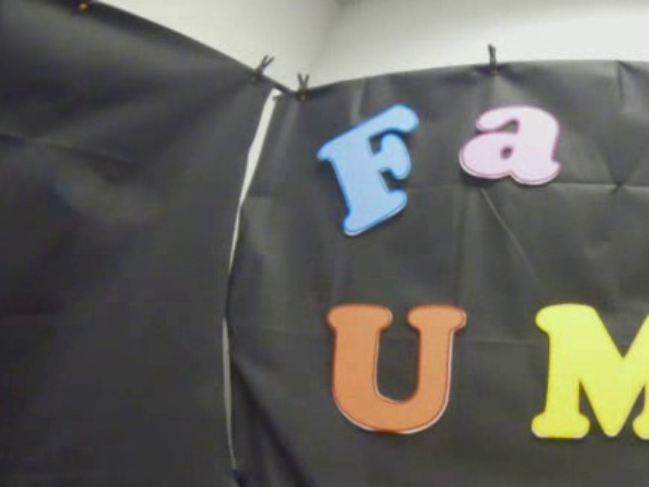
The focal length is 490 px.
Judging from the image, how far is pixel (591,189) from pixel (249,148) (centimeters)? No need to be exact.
84 cm
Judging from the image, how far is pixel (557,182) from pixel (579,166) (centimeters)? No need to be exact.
7 cm
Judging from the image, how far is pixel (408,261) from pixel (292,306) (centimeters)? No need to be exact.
30 cm
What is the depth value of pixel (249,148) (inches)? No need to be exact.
48 in
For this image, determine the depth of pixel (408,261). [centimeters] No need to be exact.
109 cm
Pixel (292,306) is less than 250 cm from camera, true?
Yes
